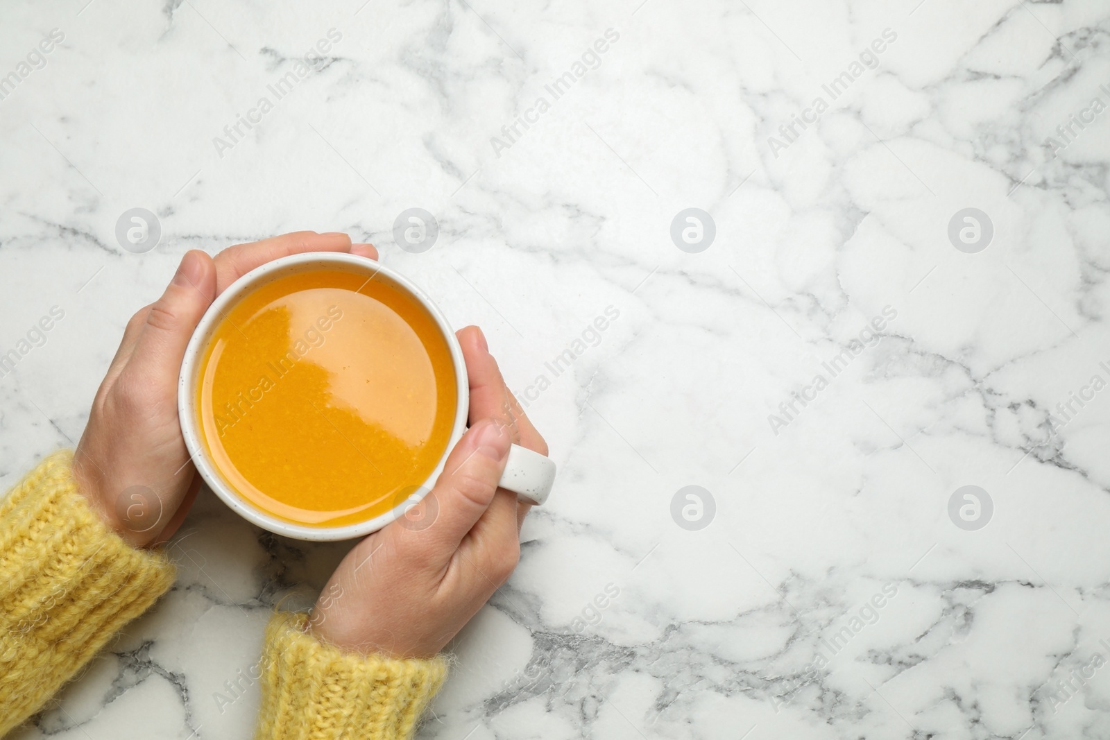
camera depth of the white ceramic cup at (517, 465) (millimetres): 384
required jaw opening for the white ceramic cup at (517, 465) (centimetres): 10.5
